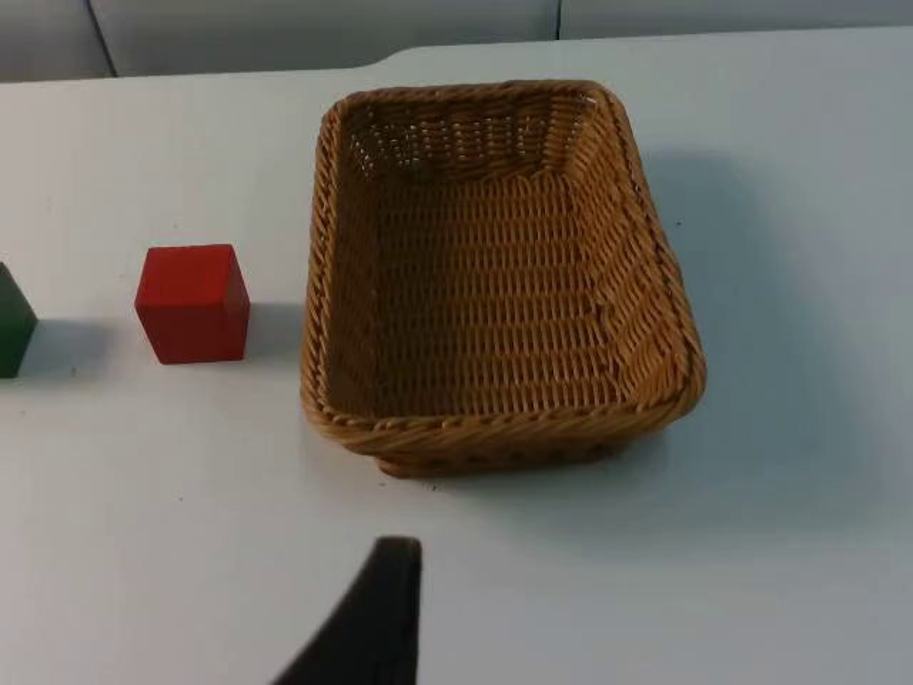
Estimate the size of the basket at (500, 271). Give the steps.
Real size ≈ 20.0 cm
Edges: (308, 287), (678, 269)
Size in pixels = √((678 − 308)² + (287 − 269)²) = 370 px
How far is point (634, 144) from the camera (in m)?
0.547
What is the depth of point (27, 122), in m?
0.699
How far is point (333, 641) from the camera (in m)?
0.088
